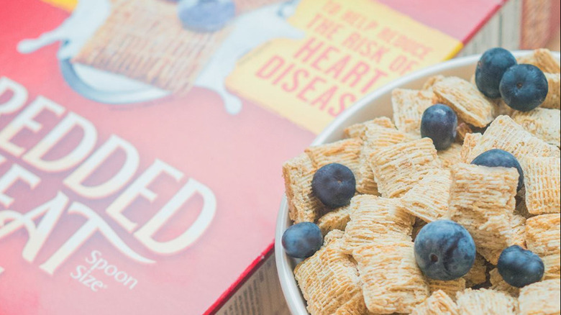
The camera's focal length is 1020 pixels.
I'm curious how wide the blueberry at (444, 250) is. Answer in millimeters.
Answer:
16 mm
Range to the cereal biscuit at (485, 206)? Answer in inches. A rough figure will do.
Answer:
10 in
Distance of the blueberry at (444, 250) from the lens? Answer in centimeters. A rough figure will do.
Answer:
25 cm
